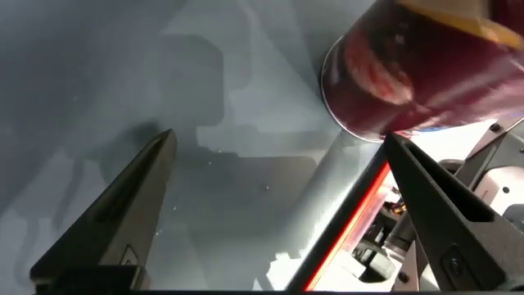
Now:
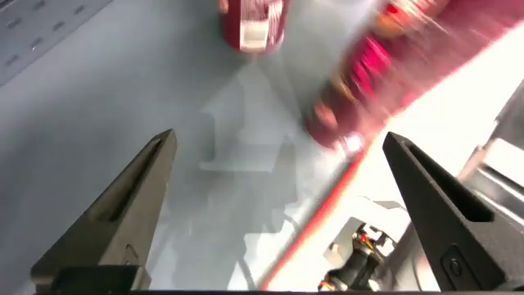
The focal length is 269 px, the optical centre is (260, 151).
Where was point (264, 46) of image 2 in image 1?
out of view
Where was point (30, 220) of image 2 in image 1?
out of view
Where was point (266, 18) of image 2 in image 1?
out of view
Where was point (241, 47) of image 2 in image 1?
out of view
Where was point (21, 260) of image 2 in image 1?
out of view
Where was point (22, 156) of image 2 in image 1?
out of view
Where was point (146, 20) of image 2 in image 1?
out of view
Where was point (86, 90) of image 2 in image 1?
out of view
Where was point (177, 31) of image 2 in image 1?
out of view
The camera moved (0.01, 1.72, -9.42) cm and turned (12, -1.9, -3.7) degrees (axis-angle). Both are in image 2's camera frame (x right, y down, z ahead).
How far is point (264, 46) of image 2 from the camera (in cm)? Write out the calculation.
Match in image 1: out of view, so can't triangulate
Depth by eye ≈ 27.3 cm
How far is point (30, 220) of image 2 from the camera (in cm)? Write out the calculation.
Match in image 1: out of view, so can't triangulate
Depth by eye ≈ 22.8 cm
